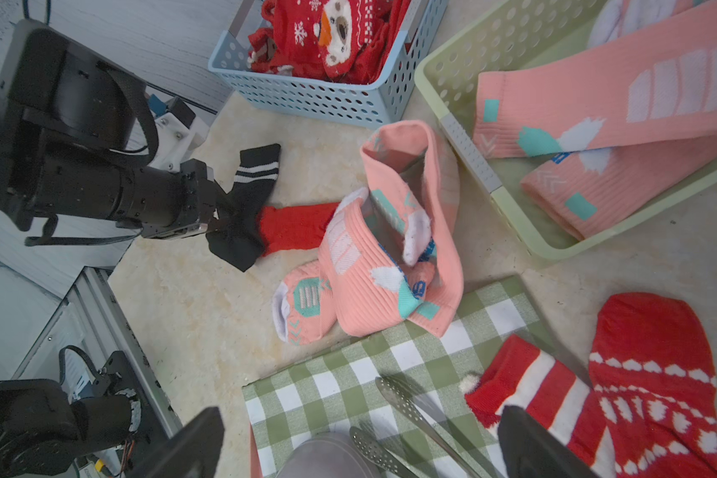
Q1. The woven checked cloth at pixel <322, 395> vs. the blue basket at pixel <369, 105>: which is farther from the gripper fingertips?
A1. the blue basket

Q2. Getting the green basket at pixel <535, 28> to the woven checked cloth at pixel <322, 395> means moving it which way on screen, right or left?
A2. left

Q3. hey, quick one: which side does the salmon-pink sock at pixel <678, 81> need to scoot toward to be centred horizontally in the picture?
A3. left

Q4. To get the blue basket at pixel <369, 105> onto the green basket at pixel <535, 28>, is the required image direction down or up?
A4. up

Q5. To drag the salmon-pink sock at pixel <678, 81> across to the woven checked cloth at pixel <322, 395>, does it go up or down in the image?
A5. down

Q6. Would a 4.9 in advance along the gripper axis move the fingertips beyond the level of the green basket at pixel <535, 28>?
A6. nope

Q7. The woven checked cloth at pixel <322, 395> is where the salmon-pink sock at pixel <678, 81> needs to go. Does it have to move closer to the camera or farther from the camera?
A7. farther

